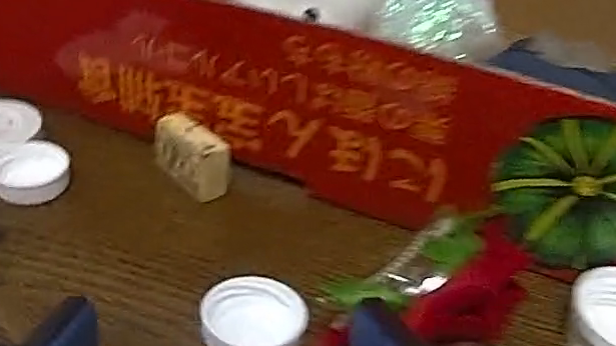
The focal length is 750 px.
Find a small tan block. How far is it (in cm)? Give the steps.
Position in the image: (194, 154)
Edges: (157, 123), (228, 186)
Apparent size = √((228 − 157)² + (186 − 123)²) = 95 px
True size ≈ 3.6 cm
Distance = focal length × true size ÷ apparent size = 750 × 3.6 ÷ 95 = 28.4 cm
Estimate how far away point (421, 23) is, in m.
0.31
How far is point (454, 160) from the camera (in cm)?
23.8
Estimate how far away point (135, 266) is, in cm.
24.0
